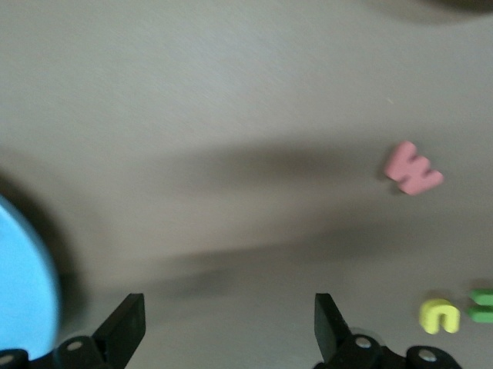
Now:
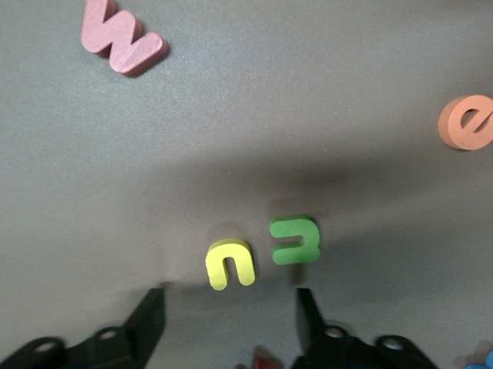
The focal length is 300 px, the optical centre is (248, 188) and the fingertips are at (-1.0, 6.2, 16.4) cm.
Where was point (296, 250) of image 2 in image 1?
[492, 315]
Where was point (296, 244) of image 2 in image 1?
[490, 310]
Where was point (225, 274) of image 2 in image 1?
[438, 323]
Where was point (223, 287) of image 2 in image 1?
[435, 333]
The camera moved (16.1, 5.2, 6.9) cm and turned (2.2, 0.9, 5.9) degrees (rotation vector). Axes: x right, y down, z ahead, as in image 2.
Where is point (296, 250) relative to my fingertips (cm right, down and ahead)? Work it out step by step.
Match in image 1: (492, 315)
Lens distortion: small
Without the rotation = (492, 315) rotated by (-2.2, -0.9, -5.9) degrees = (500, 301)
Disparity in x = 500 − 296 = 204 px
Pixels from centre = 500 − 248 = 252 px
Depth = (focal length × move right − pixels from centre × move ahead) ÷ disparity = (300 × 16.1 − 252 × 6.9) ÷ 204 = (4830 − 1738.8) ÷ 204 = 3091.2 ÷ 204 = 15.2 cm
Right of the camera = (x − centre x) × depth ÷ focal length = (296 − 248) × 15.2 ÷ 300 = 2.4 cm
Down from the camera = (y − centre y) × depth ÷ focal length = (250 − 188) × 15.2 ÷ 300 = 3.1 cm
Offset = (right, down, depth) − fingertips = (2.4, 3.1, 15.2) − (-1.0, 6.2, 16.4) = (3.4, -3.1, -1.2) cm
Between the fingers? no
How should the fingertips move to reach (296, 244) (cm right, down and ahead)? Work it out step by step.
Match in image 1: (490, 310)
Lens distortion: small
Without the rotation = (490, 310) rotated by (-2.2, -0.9, -5.9) degrees = (498, 296)
Disparity in x = 498 − 296 = 202 px
Pixels from centre = 498 − 248 = 250 px
Depth = (focal length × move right − pixels from centre × move ahead) ÷ disparity = (300 × 16.1 − 250 × 6.9) ÷ 202 = (4830 − 1725) ÷ 202 = 3105 ÷ 202 = 15.4 cm
Right of the camera = (x − centre x) × depth ÷ focal length = (296 − 248) × 15.4 ÷ 300 = 2.5 cm
Down from the camera = (y − centre y) × depth ÷ focal length = (244 − 188) × 15.4 ÷ 300 = 2.9 cm
Offset = (right, down, depth) − fingertips = (2.5, 2.9, 15.4) − (-1.0, 6.2, 16.4) = (3.5, -3.3, -1.0) cm
Between the fingers? no
